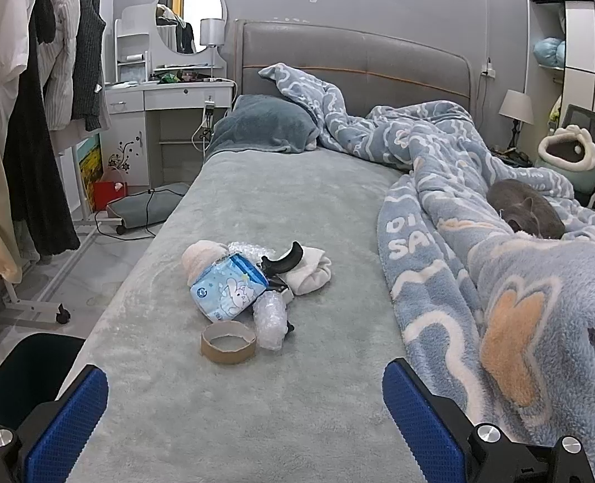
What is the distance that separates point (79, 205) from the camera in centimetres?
145.6

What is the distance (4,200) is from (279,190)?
66.4 cm

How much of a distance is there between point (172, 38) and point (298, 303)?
78.02 inches

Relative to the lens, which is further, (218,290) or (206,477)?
(218,290)

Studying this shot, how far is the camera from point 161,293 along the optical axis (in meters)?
0.40

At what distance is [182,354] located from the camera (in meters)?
0.31

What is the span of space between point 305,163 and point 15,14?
90.7 cm

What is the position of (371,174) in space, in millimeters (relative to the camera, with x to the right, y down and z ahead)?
(224, -200, 1003)

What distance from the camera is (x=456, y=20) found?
179.1cm

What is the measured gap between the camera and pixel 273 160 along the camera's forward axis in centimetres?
103.1

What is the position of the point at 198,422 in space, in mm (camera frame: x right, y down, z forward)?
(-77, 147, 242)

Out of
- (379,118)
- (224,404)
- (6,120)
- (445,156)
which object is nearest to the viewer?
(224,404)

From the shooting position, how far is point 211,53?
1783 millimetres

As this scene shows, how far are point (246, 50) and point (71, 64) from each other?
1.05 meters

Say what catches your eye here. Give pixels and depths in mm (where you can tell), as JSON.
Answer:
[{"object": "blue tissue pack", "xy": [227, 292], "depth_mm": 365}, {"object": "blue patterned blanket", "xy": [512, 247], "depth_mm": 285}, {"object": "cardboard tape ring", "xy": [229, 342]}, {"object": "white crumpled ball", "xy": [202, 256], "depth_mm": 389}, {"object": "grey cat", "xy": [526, 216], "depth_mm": 668}]

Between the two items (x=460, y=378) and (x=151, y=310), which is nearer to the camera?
(x=460, y=378)

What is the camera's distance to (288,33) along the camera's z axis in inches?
67.30

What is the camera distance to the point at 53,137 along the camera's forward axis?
1.08 meters
